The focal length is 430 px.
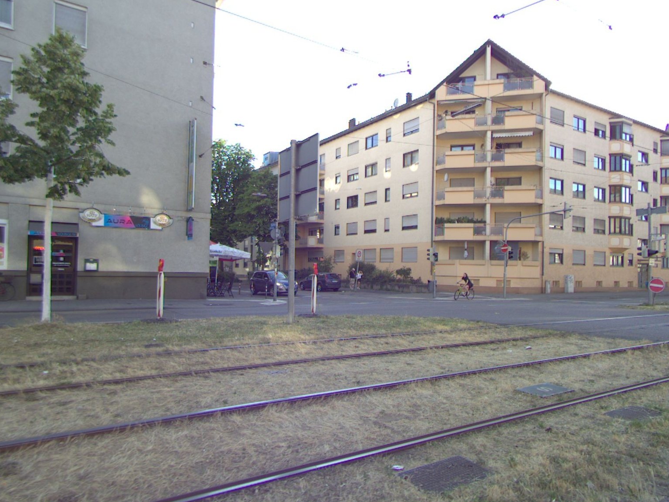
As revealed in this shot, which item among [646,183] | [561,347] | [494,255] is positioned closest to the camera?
[561,347]

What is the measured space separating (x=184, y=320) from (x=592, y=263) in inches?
1583

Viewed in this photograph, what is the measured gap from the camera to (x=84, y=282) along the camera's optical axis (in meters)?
17.4

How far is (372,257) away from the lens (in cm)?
4278

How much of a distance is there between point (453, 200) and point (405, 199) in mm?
4970

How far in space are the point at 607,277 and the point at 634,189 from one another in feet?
32.0

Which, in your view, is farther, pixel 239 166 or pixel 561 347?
pixel 239 166

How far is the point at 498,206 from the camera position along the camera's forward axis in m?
36.2

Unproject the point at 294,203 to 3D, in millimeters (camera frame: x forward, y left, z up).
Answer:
(10597, 995, 1118)

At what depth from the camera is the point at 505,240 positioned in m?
29.2

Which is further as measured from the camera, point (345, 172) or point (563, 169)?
point (345, 172)

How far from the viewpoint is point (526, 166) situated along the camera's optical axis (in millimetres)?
35845

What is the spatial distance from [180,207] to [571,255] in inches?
1297

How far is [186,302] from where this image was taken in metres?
16.2

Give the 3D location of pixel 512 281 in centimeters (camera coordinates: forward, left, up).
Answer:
(3384, -1360, -227)

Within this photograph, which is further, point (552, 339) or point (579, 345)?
point (552, 339)

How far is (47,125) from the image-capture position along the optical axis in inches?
286

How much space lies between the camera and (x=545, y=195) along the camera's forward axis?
36.0 meters

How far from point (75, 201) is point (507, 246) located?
2947 cm

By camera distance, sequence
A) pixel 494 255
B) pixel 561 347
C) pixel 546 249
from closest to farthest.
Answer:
pixel 561 347
pixel 494 255
pixel 546 249

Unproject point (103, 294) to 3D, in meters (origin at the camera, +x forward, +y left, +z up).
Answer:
(17.15, 9.47, -1.72)

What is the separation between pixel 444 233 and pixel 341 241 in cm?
1480

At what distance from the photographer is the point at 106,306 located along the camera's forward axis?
1353 centimetres
